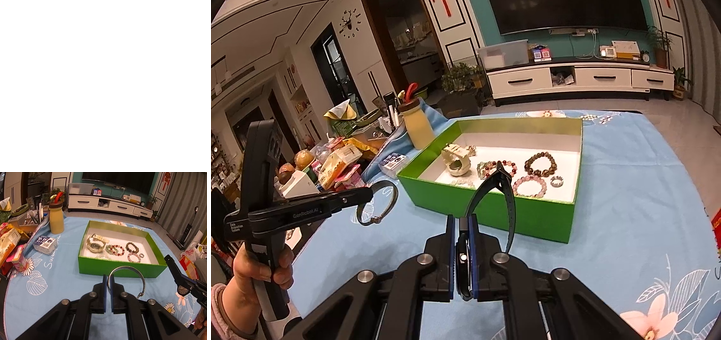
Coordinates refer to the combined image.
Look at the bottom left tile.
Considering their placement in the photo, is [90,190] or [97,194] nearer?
[90,190]

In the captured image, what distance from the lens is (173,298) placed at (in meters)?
0.227

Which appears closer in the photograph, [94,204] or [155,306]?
[155,306]

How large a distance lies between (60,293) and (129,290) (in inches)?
7.68

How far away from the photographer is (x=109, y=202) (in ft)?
5.332

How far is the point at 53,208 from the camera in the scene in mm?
276

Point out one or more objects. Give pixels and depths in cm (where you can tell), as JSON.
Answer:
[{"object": "tissue pack", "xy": [44, 245], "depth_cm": 25.6}, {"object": "yellow bottle", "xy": [56, 218], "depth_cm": 31.8}, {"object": "blue flowered tablecloth", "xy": [52, 276], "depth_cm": 22.4}, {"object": "silver bangle", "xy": [137, 272]}, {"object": "green box", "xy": [116, 265]}, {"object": "cream watch", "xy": [95, 243], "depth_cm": 32.8}]

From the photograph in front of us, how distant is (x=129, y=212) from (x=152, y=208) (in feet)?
3.148

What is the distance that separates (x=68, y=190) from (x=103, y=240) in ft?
5.599

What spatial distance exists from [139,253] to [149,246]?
0.203 ft

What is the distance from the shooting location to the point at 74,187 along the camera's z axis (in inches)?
48.94

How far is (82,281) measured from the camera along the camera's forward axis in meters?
0.238

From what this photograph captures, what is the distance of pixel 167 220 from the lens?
195.0 cm

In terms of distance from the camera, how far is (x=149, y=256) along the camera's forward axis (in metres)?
0.349

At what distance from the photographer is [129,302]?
6.7 cm

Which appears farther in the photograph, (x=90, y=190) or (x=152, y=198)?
(x=152, y=198)

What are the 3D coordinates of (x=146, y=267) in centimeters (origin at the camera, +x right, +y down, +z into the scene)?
(12.4, 3.3, 23.3)

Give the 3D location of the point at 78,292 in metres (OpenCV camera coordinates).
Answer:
(-0.066, 0.095, 0.213)
